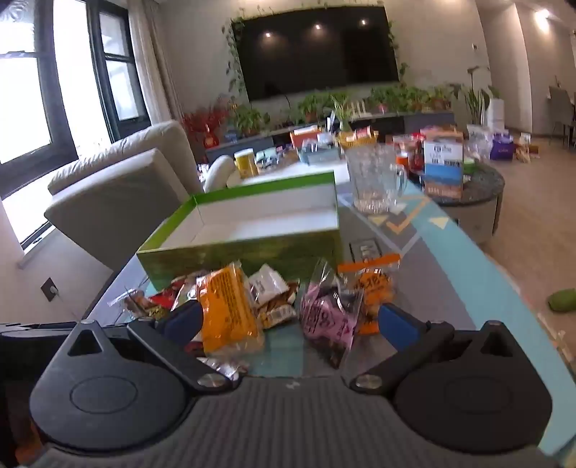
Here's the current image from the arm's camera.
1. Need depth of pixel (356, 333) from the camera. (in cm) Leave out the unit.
21.5
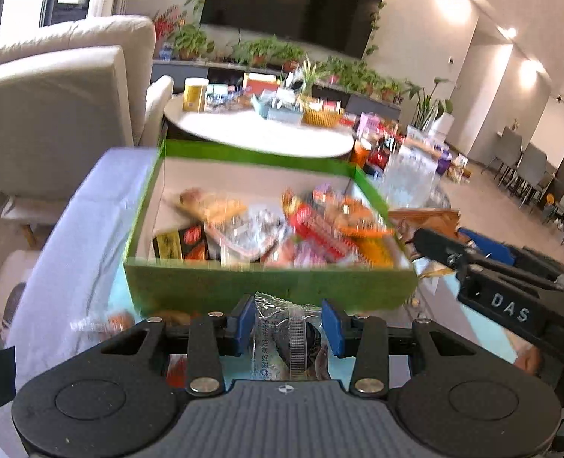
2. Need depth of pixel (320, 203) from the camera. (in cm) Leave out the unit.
32.5
